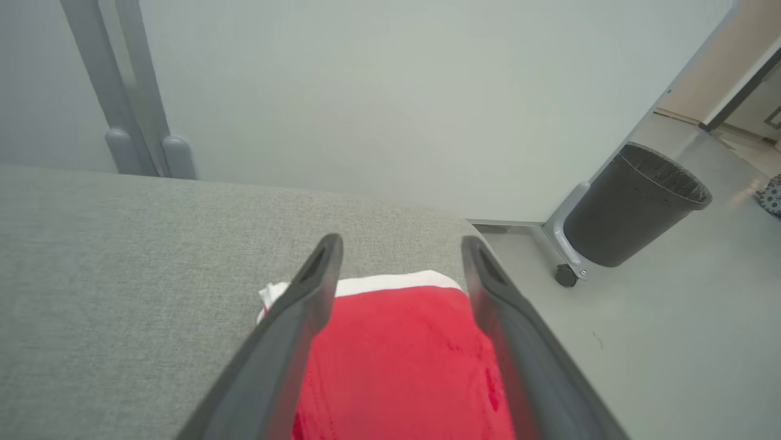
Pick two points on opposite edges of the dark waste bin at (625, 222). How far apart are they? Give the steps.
Real size: about 38.0 cm
Opposite edges: (591, 261), (677, 163)
Size in pixels = sqrt((677 - 591)^2 + (261 - 163)^2) = 130 px
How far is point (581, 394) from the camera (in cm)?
5.6
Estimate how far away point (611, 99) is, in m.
0.634
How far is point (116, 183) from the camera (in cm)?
26.4
